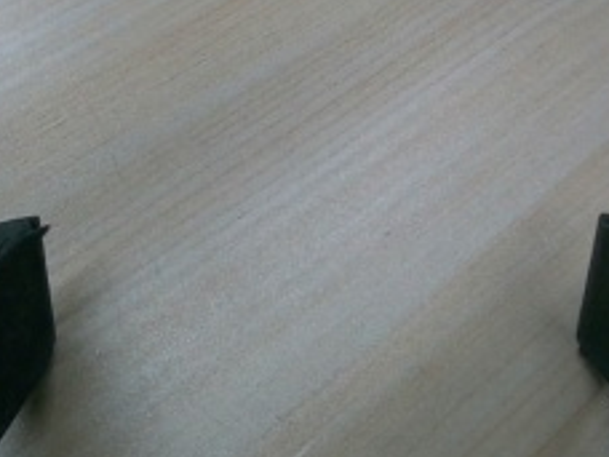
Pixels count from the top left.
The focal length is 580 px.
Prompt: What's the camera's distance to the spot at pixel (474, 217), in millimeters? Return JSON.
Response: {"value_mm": 115}

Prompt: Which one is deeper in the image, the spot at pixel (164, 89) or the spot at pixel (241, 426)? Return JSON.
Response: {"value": "spot at pixel (164, 89)"}

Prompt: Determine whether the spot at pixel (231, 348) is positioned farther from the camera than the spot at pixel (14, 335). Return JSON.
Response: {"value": true}

